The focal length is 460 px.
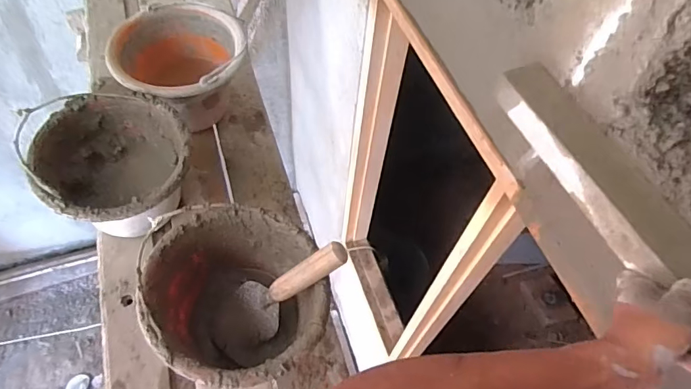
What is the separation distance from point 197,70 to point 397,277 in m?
1.71

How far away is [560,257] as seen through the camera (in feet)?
2.22

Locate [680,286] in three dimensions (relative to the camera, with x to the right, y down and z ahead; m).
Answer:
(0.285, 0.080, 0.424)

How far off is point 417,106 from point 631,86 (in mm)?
1680

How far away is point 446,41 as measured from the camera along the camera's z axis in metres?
0.85

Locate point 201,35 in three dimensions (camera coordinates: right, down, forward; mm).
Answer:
(-313, -341, 983)

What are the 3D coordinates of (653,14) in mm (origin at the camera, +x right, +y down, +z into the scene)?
(283, -166, 465)

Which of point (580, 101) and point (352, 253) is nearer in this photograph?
point (580, 101)

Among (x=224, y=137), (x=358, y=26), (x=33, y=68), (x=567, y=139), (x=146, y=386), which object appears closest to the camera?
(x=567, y=139)

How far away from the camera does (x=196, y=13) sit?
3.123 feet

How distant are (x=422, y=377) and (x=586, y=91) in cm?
38.6

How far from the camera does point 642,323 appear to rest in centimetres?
40.4

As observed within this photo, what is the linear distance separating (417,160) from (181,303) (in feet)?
5.68

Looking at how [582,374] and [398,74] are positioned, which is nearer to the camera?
[582,374]

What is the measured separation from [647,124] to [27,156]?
33.37 inches

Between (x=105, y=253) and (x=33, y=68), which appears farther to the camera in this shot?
(x=33, y=68)

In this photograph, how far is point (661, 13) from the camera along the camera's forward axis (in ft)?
1.51

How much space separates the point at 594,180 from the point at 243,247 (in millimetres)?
476

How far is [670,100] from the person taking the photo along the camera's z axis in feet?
1.73

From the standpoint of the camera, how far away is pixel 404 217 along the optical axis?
2.38 metres

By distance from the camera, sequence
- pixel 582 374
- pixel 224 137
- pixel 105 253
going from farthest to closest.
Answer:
pixel 224 137 → pixel 105 253 → pixel 582 374

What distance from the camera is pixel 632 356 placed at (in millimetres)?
394

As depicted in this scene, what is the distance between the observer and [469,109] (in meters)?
0.82
